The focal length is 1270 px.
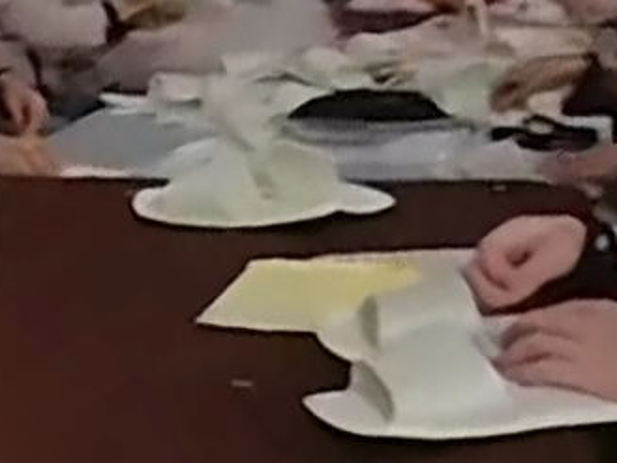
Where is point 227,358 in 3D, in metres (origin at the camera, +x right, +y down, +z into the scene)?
(-0.064, 0.102, 1.012)

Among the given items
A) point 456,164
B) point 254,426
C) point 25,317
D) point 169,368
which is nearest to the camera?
point 254,426

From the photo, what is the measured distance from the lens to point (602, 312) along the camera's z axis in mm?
911

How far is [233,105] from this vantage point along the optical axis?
2261 mm

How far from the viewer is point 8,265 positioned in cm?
125.3

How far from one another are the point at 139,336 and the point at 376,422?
0.297 metres

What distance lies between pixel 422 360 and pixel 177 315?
311 millimetres

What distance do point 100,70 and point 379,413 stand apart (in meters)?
2.033

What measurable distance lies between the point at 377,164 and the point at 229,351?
3.366 feet

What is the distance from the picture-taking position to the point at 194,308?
113.1 cm

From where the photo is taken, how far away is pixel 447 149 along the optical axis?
6.343 feet

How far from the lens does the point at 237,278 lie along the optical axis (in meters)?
1.180

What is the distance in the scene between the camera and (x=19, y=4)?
8.376 ft

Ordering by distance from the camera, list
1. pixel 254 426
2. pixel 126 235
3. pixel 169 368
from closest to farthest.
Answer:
1. pixel 254 426
2. pixel 169 368
3. pixel 126 235

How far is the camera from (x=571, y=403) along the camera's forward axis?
909 mm

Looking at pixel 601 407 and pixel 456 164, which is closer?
pixel 601 407

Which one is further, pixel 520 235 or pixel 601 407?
pixel 520 235

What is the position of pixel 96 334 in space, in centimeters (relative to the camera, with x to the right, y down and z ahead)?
(-18.3, 8.9, 108.9)

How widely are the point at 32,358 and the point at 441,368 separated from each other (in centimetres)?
37.5

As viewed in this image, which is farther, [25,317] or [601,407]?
[25,317]

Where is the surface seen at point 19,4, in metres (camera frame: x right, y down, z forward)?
(-0.578, -0.454, 2.553)

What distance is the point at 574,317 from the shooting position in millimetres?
913

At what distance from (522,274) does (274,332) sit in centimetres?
20.2
